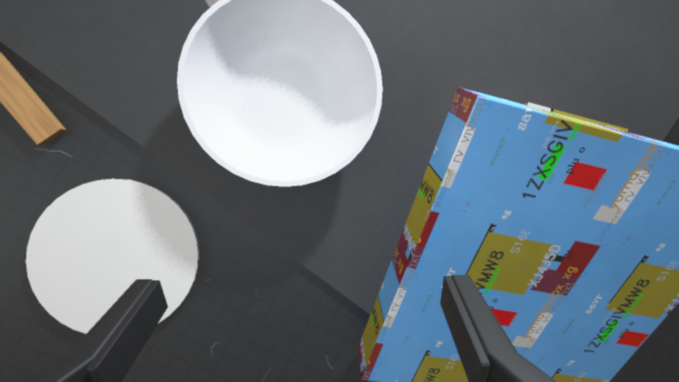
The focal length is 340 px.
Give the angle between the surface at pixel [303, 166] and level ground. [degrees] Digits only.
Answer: 48
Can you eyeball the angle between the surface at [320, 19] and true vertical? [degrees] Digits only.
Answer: 38
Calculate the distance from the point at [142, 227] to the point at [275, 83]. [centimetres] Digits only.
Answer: 11.8
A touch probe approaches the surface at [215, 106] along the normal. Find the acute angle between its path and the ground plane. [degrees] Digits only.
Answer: 51
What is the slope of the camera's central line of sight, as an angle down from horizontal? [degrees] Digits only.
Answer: 81
